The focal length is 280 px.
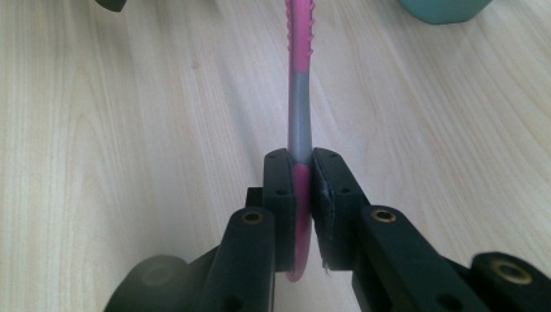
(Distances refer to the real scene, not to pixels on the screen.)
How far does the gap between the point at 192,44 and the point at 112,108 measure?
0.07 metres

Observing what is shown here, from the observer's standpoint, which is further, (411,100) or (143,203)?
(411,100)

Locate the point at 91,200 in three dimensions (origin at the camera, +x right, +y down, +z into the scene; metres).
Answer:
(-0.110, 0.027, 0.169)

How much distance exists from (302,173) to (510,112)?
0.19 meters

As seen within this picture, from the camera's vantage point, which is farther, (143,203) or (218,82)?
(218,82)

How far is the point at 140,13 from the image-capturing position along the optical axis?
0.22 meters

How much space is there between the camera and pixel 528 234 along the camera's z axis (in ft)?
0.55

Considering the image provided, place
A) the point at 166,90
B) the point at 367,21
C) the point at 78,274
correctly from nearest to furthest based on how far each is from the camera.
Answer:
the point at 78,274 < the point at 166,90 < the point at 367,21

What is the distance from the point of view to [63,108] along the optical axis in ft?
0.62

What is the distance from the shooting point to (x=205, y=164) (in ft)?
0.58

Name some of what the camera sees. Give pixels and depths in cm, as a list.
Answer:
- pink-and-grey toothbrush [298, 98]: 8.8 cm

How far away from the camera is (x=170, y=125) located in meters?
0.19

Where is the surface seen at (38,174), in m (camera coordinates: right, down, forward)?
(-0.146, 0.012, 0.173)

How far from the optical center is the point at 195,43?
209 millimetres

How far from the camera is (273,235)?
64 mm

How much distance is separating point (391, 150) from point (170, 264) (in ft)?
0.53

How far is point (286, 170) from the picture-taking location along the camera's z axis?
0.09 meters

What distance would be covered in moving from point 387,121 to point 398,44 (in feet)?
0.22
